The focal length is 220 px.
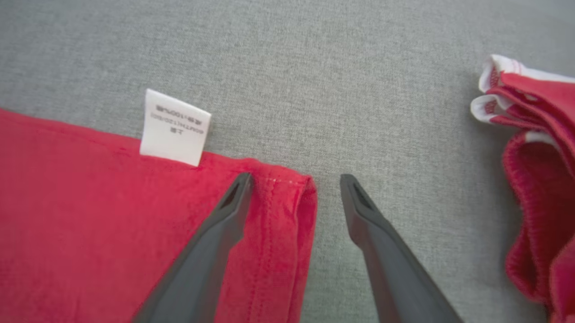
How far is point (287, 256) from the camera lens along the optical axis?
0.10 metres

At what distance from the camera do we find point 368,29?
150mm

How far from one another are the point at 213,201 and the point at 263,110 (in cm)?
5.5

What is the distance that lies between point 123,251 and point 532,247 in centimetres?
19.2

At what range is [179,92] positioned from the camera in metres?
0.12

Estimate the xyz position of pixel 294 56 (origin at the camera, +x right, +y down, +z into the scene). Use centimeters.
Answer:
(0.6, -6.4, 13.6)

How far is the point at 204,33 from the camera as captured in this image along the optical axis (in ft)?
0.44

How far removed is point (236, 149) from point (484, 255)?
145 millimetres

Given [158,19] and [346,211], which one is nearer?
[346,211]

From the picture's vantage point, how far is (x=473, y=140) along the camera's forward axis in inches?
5.23

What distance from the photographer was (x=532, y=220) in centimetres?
10.1

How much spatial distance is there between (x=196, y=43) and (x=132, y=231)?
0.11 m

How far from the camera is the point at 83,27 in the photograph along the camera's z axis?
129mm

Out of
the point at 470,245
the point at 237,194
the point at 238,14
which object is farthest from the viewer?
the point at 238,14

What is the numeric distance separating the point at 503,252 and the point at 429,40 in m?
0.14

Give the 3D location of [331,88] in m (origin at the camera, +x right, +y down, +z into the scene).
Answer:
(0.028, -0.043, 0.132)

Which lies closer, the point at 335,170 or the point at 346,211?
the point at 346,211

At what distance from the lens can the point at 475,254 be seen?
115 mm

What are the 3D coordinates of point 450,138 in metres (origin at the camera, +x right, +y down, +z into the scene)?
(0.099, -0.013, 0.132)

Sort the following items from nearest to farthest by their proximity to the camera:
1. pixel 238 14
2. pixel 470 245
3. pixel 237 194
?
pixel 237 194
pixel 470 245
pixel 238 14

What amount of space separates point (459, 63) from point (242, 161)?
0.16 meters

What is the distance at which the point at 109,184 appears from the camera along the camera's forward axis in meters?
0.10

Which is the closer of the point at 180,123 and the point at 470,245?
the point at 180,123
